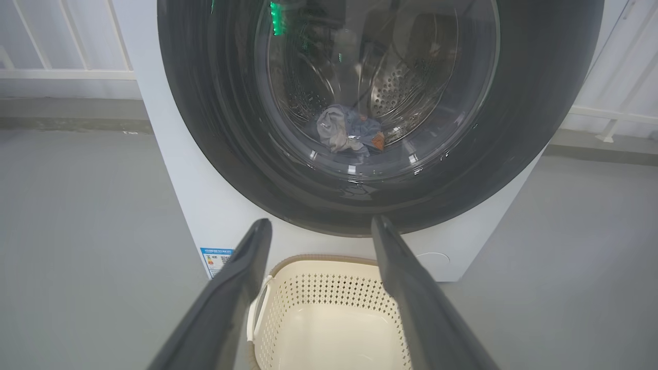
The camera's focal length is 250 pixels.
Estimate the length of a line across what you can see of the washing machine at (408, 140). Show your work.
Real span ≈ 52.8 cm
Opposite edges: (157, 140), (548, 140)
Span in pixels = 548 - 157 = 391 px
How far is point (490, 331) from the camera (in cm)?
50.3
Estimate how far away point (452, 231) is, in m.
0.477
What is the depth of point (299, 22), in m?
0.317
